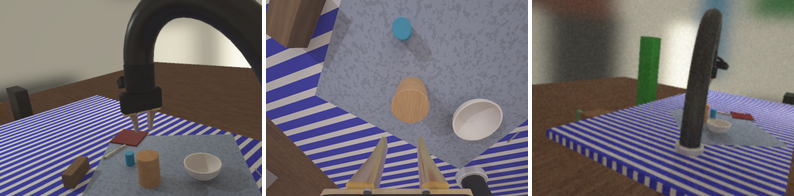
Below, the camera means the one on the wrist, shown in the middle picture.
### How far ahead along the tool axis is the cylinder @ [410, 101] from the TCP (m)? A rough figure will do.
To be level with the cylinder @ [410, 101], the gripper must still advance 0.07 metres.

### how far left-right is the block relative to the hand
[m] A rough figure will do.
To line the gripper up with the block, it needs to move 0.15 metres left.

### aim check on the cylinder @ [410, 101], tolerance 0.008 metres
no

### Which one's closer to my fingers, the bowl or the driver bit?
Looking at the bowl and the driver bit, the one closer to the robot's fingers is the bowl.

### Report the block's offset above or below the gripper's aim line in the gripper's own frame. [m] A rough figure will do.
In the wrist camera image, the vertical offset of the block from the gripper's pointing line is 0.12 metres up.

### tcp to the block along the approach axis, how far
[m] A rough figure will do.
In the pointing direction, the distance still to close between the jaws and the block is 0.11 metres.

